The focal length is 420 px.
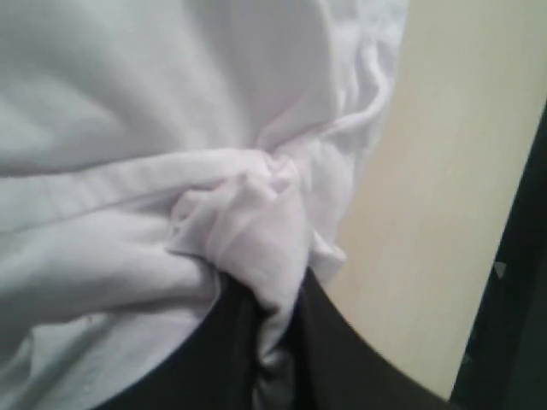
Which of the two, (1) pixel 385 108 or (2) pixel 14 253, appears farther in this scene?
(1) pixel 385 108

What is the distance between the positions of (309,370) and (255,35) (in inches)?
3.89

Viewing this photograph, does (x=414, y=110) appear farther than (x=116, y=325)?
Yes

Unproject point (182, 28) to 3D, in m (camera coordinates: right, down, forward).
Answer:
(-0.026, -0.045, 0.121)

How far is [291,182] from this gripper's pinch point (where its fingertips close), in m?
0.036

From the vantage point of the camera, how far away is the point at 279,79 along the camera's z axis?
5.42 inches

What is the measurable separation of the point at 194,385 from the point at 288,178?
7.8 centimetres

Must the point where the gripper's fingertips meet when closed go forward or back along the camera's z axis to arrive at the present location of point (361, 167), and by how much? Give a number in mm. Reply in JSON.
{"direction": "forward", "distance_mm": 41}

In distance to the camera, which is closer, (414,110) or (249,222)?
(249,222)

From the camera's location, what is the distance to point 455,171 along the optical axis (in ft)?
0.618

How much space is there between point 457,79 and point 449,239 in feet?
0.238

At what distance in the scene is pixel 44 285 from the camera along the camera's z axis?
0.103 metres

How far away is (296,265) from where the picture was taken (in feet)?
0.358

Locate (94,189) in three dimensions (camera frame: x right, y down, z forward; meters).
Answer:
(-0.048, 0.001, 0.114)

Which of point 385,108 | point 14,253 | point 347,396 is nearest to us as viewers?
point 347,396

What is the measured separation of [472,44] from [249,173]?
0.382 feet

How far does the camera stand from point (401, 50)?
0.525ft

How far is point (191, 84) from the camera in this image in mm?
125

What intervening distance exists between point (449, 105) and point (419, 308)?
94 millimetres

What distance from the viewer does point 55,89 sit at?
10.7cm

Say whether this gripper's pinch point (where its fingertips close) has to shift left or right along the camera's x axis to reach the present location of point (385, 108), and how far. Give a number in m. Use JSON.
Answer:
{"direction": "right", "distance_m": 0.041}

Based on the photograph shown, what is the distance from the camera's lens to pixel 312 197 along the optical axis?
143mm

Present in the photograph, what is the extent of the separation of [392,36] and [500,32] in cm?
6.1

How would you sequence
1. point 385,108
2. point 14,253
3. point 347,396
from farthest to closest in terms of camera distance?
point 385,108 → point 14,253 → point 347,396

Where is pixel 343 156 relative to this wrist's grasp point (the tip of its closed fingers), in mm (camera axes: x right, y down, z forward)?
(24, -42, 29)

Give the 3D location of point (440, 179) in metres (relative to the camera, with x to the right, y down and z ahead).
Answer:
(0.074, -0.003, 0.185)

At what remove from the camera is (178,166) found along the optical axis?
0.122 meters
